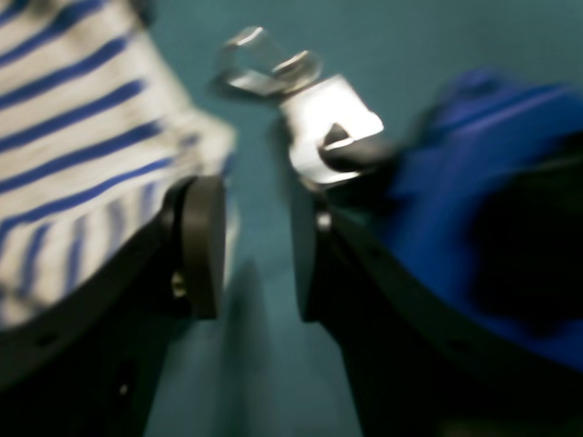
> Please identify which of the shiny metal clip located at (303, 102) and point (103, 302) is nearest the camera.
point (103, 302)
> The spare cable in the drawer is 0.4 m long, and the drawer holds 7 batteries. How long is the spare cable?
The spare cable is 0.4 m long.
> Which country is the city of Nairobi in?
Nairobi is in Kenya.
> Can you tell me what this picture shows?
Two dark gripper fingers reach over a teal surface with a striped cloth, a small white item with a shiny metal part, and a blurry blue and black object.
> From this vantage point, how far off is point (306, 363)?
about 6.5 in
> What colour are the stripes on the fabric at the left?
Blue
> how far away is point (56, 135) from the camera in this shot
about 5.5 in
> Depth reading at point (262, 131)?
about 6.1 in
